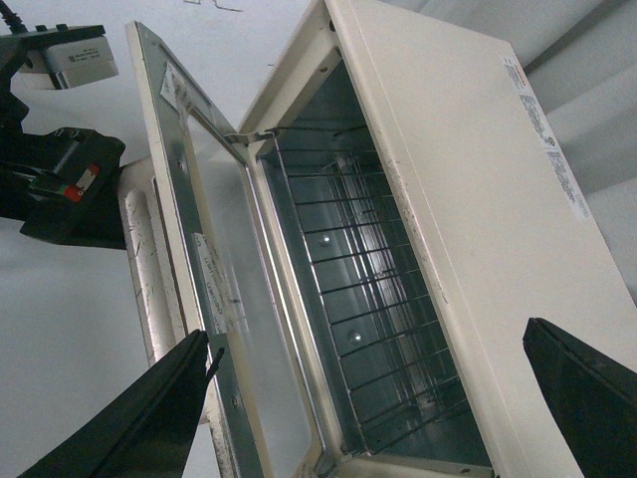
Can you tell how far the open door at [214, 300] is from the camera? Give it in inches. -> around 7.0in
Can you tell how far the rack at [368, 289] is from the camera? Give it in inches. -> around 15.0in
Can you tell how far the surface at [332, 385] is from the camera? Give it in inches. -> around 12.1in
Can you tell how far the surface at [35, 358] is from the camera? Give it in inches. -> around 10.6in
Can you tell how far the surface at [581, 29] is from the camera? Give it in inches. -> around 12.6in
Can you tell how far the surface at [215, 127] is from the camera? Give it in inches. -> around 11.4in
